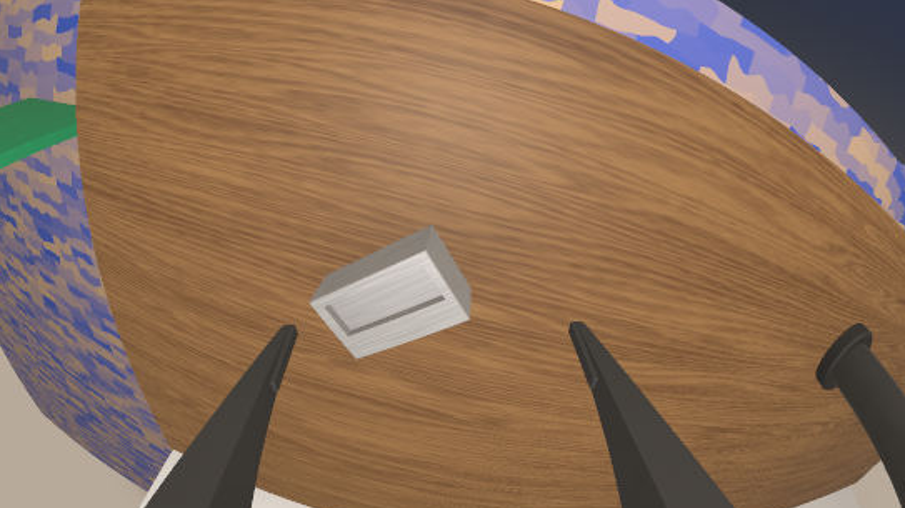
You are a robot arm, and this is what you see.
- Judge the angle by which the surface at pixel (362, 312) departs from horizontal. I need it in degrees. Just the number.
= 0
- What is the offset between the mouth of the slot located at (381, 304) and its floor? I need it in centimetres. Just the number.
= 0.6
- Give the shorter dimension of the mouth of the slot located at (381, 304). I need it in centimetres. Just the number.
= 2.6
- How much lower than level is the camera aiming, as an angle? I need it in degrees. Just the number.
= 61
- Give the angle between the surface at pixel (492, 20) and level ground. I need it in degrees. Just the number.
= 0
